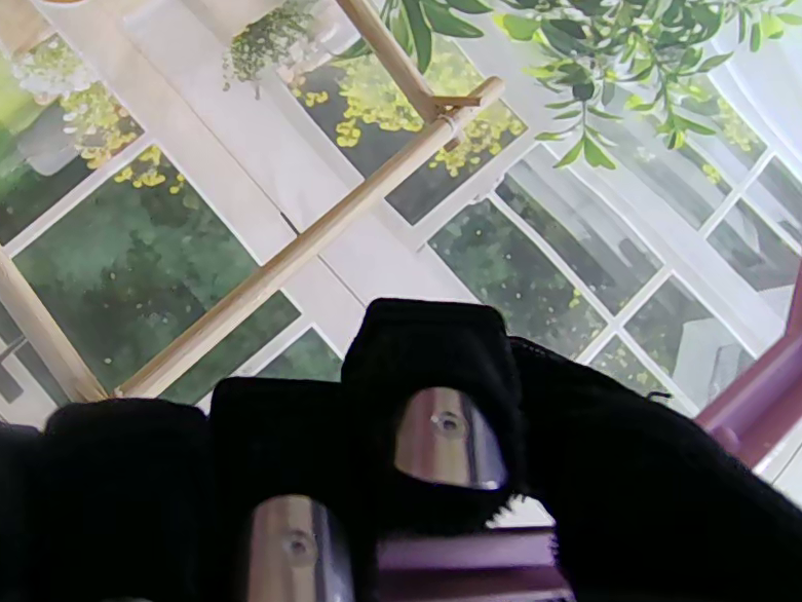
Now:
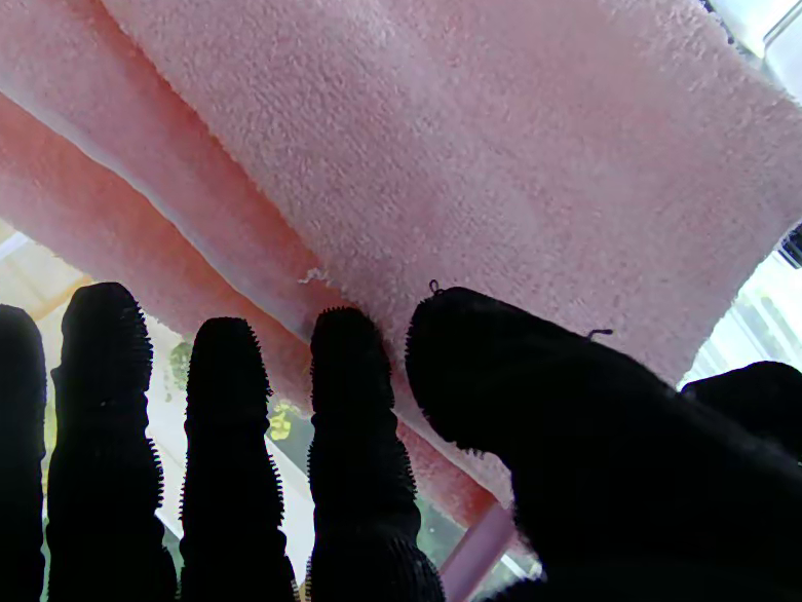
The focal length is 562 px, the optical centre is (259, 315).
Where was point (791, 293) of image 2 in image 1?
out of view
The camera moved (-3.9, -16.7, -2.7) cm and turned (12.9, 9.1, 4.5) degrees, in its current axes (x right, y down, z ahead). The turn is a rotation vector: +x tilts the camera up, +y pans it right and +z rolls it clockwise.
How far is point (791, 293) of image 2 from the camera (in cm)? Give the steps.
In image 1: out of view, so can't triangulate
Estimated depth ~ 83.2 cm
